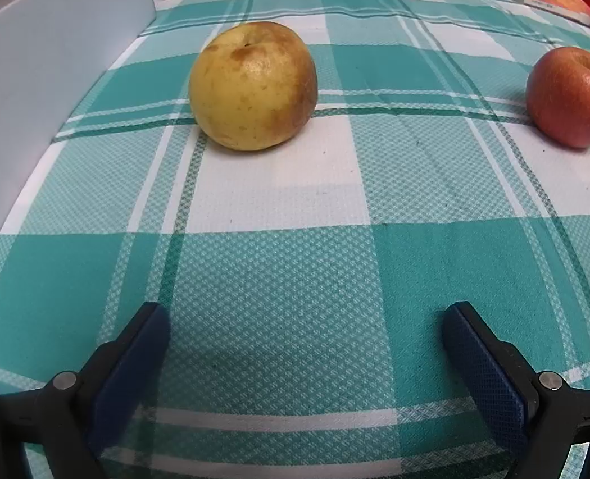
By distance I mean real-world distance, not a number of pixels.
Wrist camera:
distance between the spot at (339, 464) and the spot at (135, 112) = 9 in
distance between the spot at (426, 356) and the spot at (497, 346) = 1 in
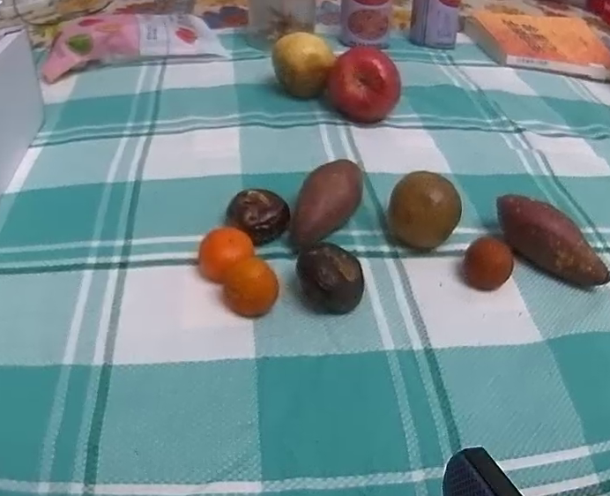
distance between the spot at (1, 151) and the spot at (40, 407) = 10 in
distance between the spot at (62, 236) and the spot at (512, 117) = 17 in
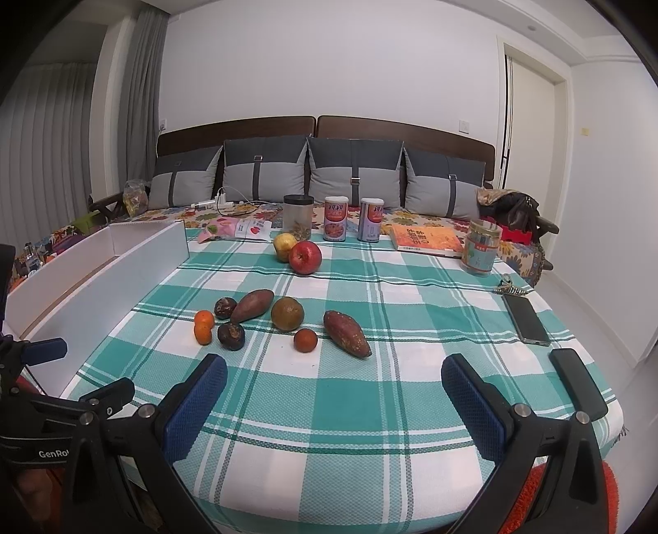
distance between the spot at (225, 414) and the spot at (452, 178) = 64 in
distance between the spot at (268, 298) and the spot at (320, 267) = 7 in
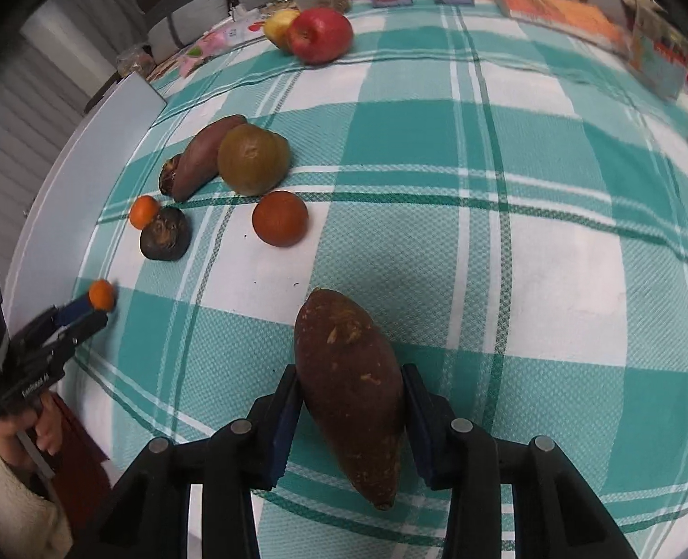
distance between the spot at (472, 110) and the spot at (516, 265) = 5 in
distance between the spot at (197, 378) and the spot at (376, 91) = 10 in
